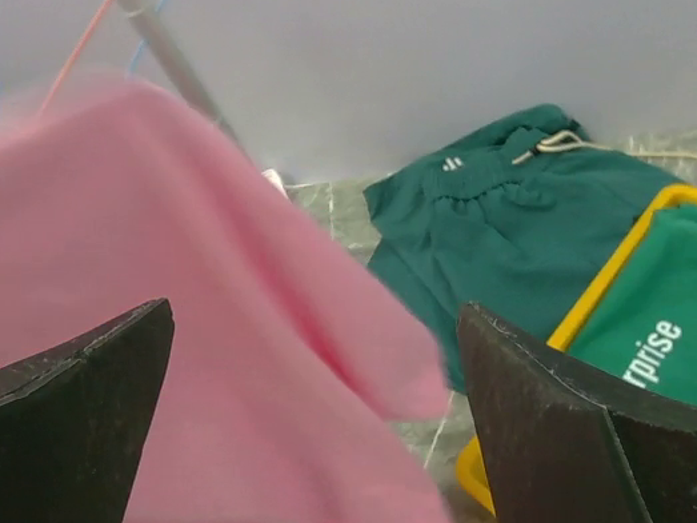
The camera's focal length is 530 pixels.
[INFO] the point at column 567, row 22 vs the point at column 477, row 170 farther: The point at column 477, row 170
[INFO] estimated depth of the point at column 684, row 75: 60 cm
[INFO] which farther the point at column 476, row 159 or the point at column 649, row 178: The point at column 476, row 159
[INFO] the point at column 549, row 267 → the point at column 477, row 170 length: 16 cm
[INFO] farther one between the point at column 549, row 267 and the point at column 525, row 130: The point at column 525, row 130
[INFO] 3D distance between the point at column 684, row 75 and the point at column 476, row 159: 24 cm
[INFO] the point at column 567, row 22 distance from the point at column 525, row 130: 13 cm
